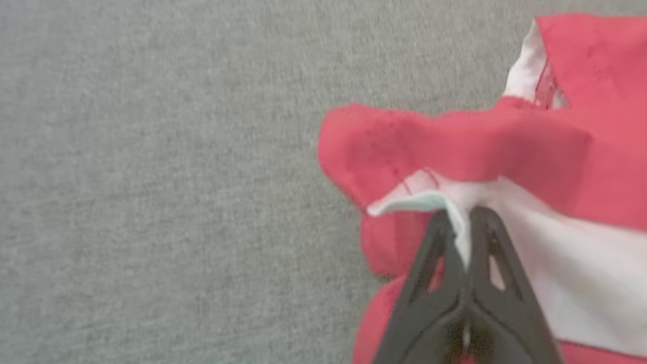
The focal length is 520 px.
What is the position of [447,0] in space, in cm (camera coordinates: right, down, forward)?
(4.9, -7.3, 20.3)

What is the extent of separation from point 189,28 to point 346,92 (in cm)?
6.9

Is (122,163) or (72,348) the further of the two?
(122,163)

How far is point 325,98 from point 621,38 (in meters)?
0.099

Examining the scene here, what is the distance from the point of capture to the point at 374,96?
180mm

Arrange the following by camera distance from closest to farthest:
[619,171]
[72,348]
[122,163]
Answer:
[619,171] → [72,348] → [122,163]

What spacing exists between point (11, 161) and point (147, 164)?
1.69 inches

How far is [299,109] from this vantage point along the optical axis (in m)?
0.182

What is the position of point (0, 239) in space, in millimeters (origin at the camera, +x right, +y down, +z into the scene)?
(-89, 16, 173)

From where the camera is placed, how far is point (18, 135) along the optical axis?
0.193 meters

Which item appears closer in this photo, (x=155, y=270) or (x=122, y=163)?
(x=155, y=270)

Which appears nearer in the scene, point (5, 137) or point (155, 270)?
point (155, 270)

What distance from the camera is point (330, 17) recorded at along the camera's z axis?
20.5 cm

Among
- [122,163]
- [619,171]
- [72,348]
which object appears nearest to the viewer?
[619,171]

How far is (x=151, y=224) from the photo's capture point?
167 millimetres

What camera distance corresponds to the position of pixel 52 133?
192mm

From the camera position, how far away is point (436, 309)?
74 mm

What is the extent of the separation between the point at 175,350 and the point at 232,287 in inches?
0.81

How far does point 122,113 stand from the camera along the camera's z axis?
0.192 metres

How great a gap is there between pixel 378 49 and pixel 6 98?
0.413 ft

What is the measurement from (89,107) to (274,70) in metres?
0.061

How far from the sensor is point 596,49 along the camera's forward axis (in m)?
0.148

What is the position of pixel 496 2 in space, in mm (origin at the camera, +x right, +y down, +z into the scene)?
(68, -72, 198)
